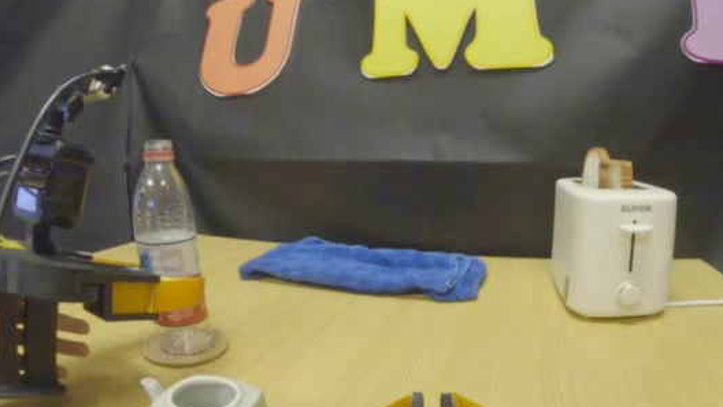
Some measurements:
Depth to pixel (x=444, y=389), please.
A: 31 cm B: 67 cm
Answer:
A
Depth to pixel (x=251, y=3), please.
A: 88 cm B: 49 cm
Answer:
A
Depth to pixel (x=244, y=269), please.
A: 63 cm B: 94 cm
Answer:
A
